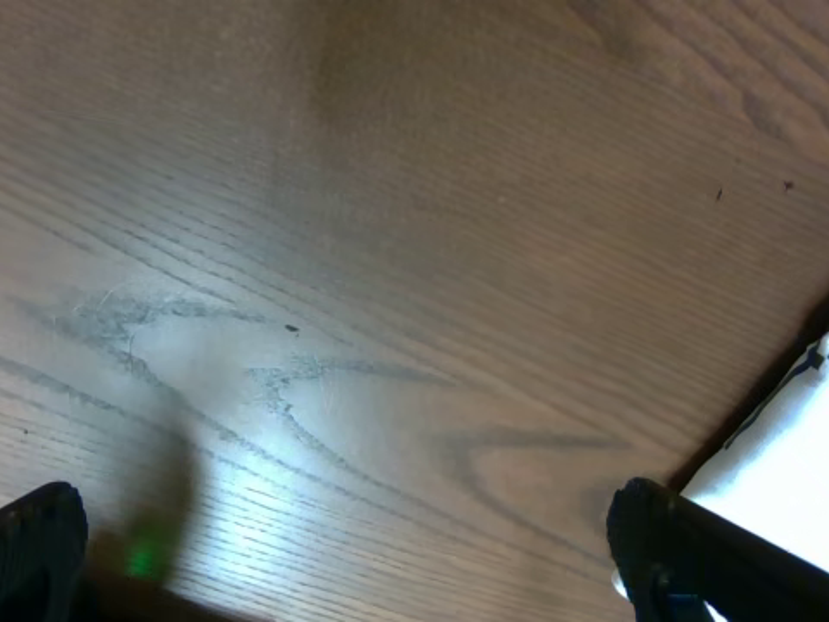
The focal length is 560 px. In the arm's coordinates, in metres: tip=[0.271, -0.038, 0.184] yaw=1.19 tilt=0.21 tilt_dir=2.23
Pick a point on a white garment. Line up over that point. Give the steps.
White garment: at (800, 477)
Spot straight below the gripper: (306, 272)
Gap right in the image ≈ 0.289 m
Gap up in the image ≈ -0.122 m
Image right, in the arm's axes = (cos(yaw), sin(yaw)) = (cos(1.19), sin(1.19)) = (0.372, 0.928)
Image up, in the arm's axes = (-sin(yaw), cos(yaw)) = (-0.928, 0.372)
Move = gap right × image right + gap up × image up = 0.289 × (0.372, 0.928) + (-0.122) × (-0.928, 0.372) = (0.221, 0.223) m
New position = tip + move = (0.271, -0.038) + (0.221, 0.223) = (0.492, 0.185) m
Length of the move = √(0.221² + 0.223²) = 0.314 m
Already lined up (within 0.02 m)? 0.314 ≥ 0.02, so no
